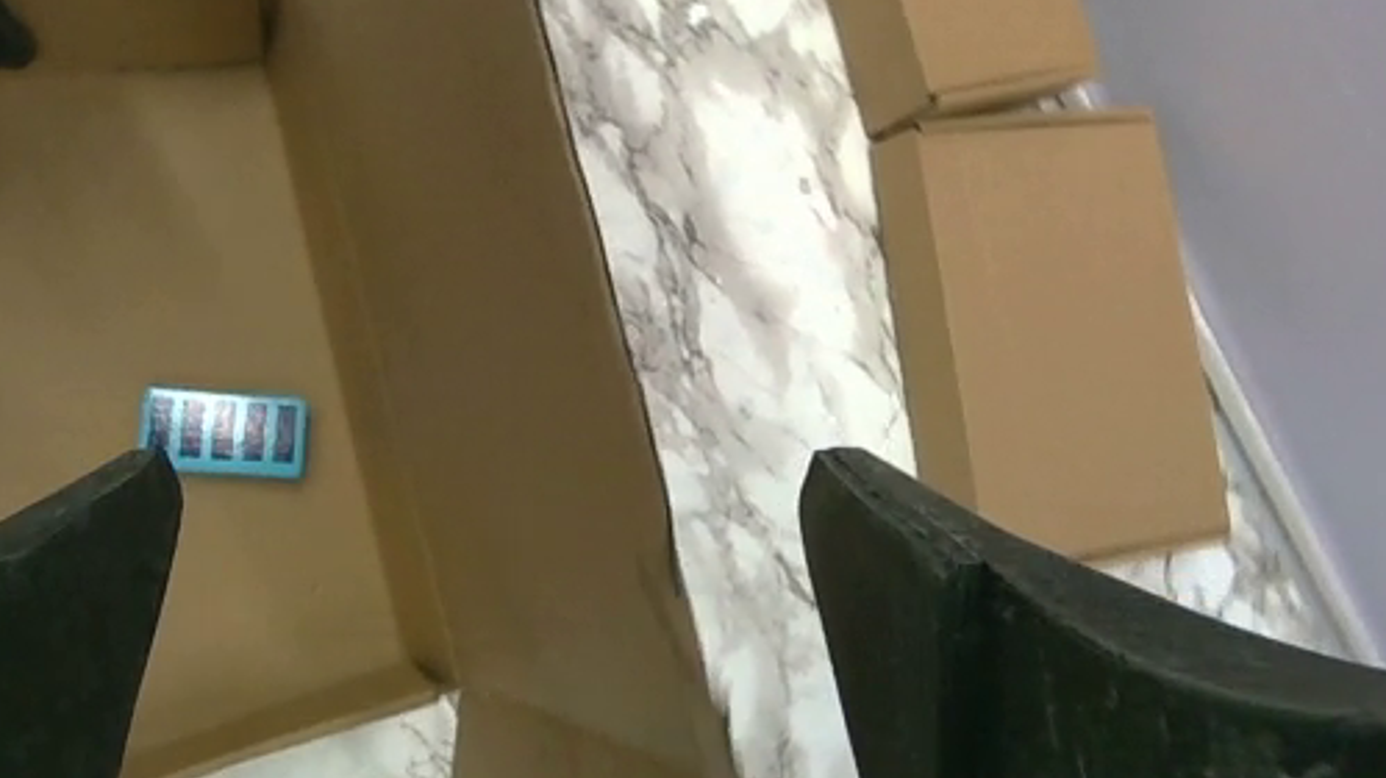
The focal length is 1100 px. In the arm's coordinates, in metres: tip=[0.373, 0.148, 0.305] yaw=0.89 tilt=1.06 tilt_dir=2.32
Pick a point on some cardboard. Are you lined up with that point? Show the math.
Cardboard: at (270, 181)
Going straight down, the gripper lands at: (329, 500)
Error right in the picture ≈ -0.025 m
Error up in the picture ≈ 0.125 m
Picture right, in the arm's axes = (cos(yaw), sin(yaw)) = (cos(0.89), sin(0.89)) = (0.629, 0.777)
Picture up, in the arm's axes = (-sin(yaw), cos(yaw)) = (-0.777, 0.629)
Move = error right * picture right + error up * picture up = -0.025 * (0.629, 0.777) + 0.125 * (-0.777, 0.629) = (-0.113, 0.059) m
Goal = tip + move = (0.373, 0.148) + (-0.113, 0.059) = (0.260, 0.207) m
Distance to move = sqrt((-0.113)^2 + 0.059^2) = 0.127 m
Lined up (within 0.02 m)? 0.127 >= 0.02, so no
